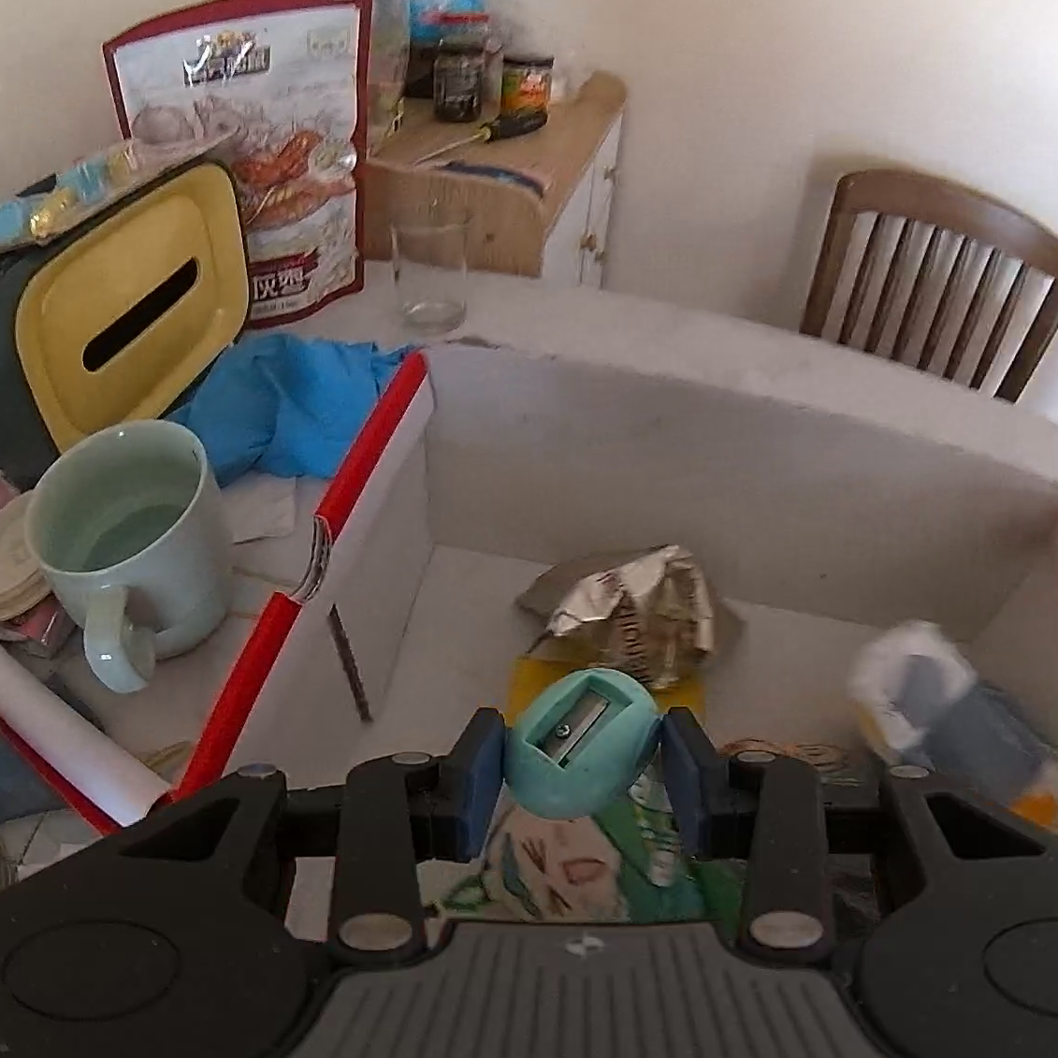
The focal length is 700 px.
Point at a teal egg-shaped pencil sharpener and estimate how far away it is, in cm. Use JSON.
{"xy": [586, 734], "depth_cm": 13.5}
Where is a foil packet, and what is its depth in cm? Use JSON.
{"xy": [648, 615], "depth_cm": 23.7}
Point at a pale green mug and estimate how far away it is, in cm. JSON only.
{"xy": [129, 536], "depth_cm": 27.2}
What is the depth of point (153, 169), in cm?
26.2
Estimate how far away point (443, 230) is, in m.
0.39
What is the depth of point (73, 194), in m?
0.23
